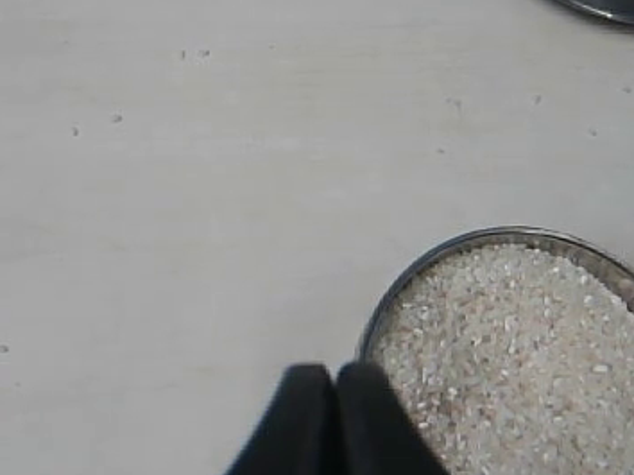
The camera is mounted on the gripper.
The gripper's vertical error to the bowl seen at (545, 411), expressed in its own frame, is 12.2 centimetres down.
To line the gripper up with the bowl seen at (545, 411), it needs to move 8.3 centimetres to the right.
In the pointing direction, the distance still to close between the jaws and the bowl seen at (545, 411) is 18.5 centimetres.
